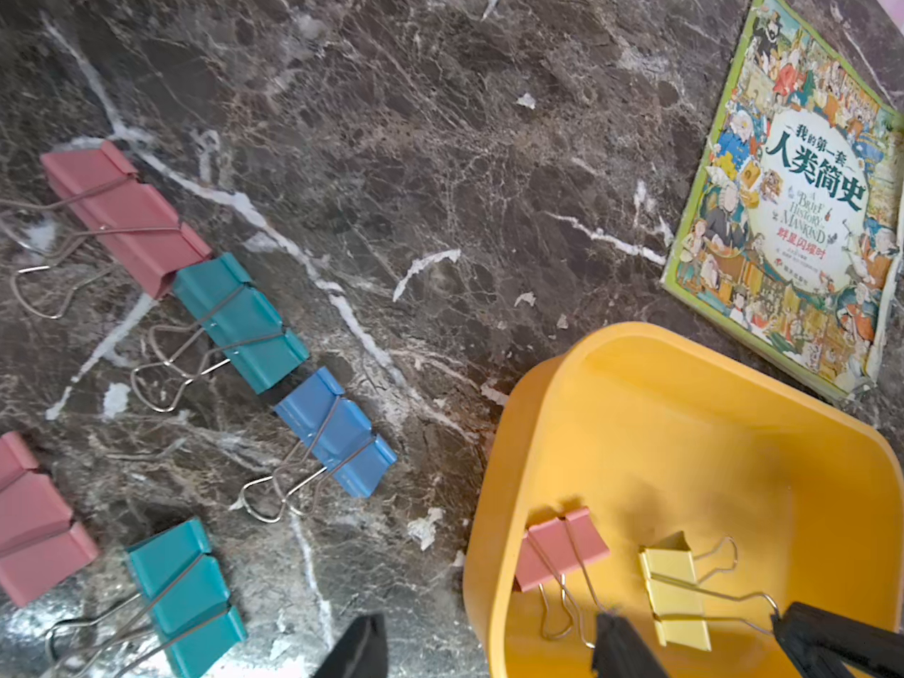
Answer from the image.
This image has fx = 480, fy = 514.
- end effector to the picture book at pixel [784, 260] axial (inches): 10.2
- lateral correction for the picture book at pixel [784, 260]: right
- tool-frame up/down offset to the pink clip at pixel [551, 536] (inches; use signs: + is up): -3.5
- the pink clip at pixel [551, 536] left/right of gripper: right
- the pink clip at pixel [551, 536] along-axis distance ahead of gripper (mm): 115
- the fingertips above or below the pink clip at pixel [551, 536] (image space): below
